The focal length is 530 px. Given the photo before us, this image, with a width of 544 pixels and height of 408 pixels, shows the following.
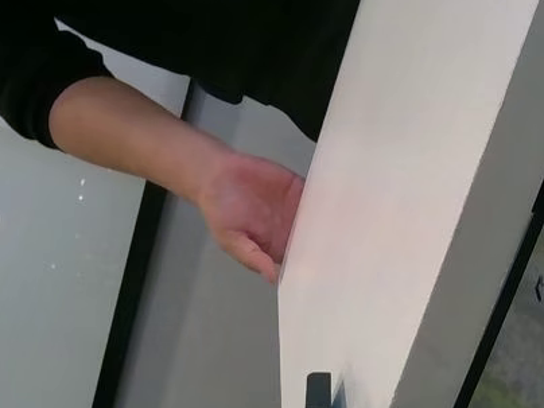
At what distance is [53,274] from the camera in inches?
54.75

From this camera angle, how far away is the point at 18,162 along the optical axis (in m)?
1.345

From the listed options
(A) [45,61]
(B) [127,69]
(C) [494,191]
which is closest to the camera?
(C) [494,191]

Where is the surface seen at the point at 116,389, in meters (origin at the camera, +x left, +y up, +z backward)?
(0.425, -0.511, -1.453)

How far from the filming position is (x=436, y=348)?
0.118 meters

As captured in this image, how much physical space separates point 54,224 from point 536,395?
1266 millimetres

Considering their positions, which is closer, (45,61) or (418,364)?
(418,364)

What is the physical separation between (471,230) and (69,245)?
4.554ft

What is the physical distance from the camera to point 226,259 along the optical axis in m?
1.413

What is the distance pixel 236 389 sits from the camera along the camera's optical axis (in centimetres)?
147.7

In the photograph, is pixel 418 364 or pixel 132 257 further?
pixel 132 257

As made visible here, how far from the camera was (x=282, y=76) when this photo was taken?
61.3 cm

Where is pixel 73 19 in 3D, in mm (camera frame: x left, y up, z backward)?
(210, 195, -609)

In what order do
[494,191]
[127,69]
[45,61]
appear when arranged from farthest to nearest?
[127,69] → [45,61] → [494,191]

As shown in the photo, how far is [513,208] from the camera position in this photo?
110 millimetres

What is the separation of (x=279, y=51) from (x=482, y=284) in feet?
1.680

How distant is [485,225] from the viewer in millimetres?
112

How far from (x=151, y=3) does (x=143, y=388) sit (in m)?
1.163

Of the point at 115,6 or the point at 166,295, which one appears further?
the point at 166,295

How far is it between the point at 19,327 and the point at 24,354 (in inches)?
3.03

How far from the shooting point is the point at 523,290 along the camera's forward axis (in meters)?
1.386

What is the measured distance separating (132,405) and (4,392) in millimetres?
329

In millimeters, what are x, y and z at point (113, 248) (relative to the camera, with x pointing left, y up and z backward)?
(400, -116, -1391)
